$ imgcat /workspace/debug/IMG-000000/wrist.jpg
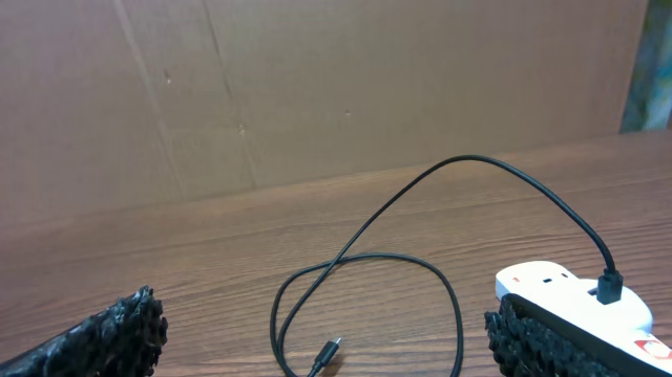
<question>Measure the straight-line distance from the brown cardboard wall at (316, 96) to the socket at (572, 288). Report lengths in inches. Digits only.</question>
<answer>17.8</answer>
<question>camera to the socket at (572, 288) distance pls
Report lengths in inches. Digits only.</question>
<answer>9.9</answer>
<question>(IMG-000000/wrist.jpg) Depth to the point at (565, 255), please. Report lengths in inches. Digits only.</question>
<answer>14.0</answer>
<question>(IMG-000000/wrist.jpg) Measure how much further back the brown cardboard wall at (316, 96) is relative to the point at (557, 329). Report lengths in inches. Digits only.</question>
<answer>20.0</answer>
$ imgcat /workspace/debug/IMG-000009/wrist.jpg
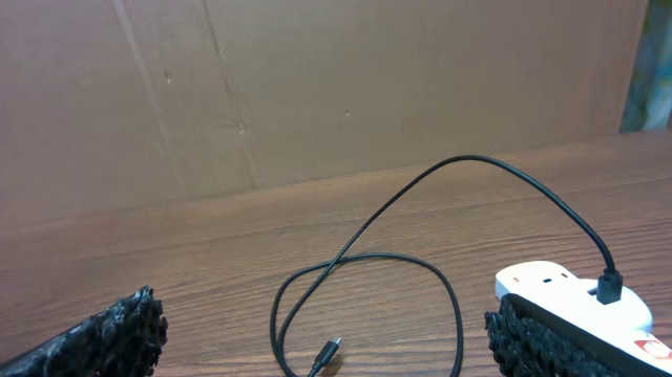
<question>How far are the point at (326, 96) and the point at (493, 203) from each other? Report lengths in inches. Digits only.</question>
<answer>12.3</answer>
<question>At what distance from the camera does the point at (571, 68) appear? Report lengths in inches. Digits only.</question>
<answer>21.8</answer>
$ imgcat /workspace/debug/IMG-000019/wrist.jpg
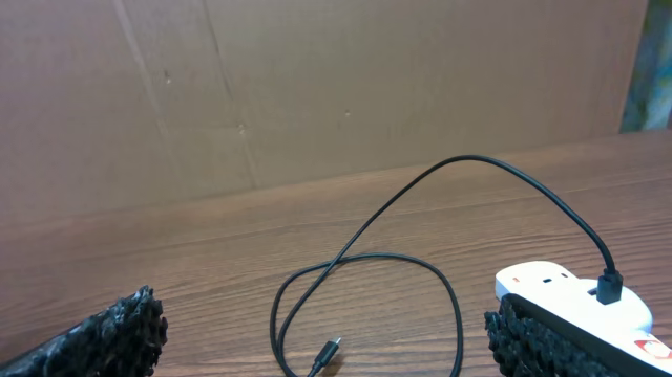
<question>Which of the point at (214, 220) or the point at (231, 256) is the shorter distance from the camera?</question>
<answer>point at (231, 256)</answer>
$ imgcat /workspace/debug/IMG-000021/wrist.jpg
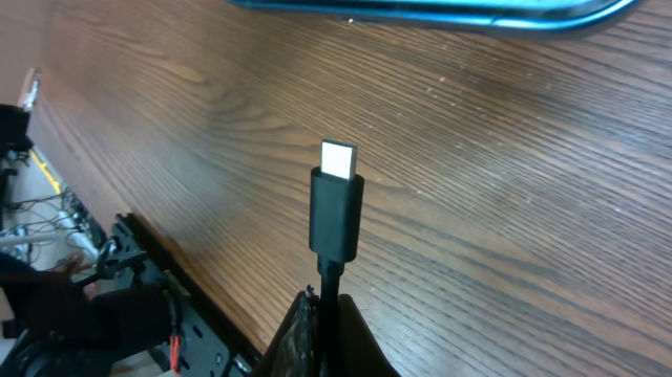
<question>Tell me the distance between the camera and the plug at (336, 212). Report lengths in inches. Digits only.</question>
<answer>3.3</answer>
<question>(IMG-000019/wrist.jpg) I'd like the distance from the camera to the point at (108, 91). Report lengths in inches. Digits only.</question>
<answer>22.9</answer>
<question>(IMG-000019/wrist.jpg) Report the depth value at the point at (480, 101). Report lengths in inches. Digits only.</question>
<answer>22.8</answer>
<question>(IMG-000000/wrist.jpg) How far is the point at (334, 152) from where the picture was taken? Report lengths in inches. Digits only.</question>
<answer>24.4</answer>
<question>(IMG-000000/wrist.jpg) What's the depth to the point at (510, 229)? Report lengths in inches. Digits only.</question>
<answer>16.2</answer>
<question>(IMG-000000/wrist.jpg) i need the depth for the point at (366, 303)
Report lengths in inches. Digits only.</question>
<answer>13.5</answer>
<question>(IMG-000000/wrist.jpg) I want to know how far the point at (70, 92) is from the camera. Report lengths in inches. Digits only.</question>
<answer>23.0</answer>
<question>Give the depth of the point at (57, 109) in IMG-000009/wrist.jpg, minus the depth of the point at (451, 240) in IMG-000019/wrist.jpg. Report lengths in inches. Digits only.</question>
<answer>7.3</answer>
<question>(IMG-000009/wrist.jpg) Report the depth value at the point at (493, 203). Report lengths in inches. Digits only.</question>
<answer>18.4</answer>
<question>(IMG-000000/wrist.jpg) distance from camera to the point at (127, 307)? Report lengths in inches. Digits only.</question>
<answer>3.1</answer>
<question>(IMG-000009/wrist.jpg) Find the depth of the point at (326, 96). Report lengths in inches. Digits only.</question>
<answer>22.8</answer>
